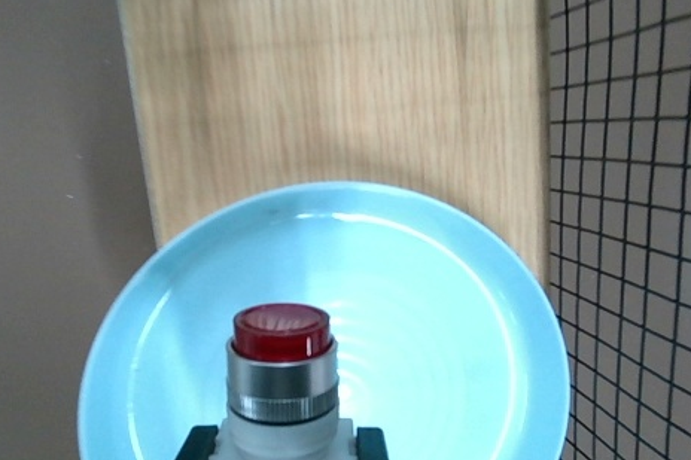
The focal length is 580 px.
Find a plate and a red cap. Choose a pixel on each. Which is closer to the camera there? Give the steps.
Plate: at (444, 323), depth ≈ 22.9 cm
Red cap: at (273, 331), depth ≈ 13.3 cm
Compare the depths: 13.3 < 22.9
Closer: red cap
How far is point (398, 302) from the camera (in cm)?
22.4
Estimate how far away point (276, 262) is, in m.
0.213
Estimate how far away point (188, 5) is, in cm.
19.3
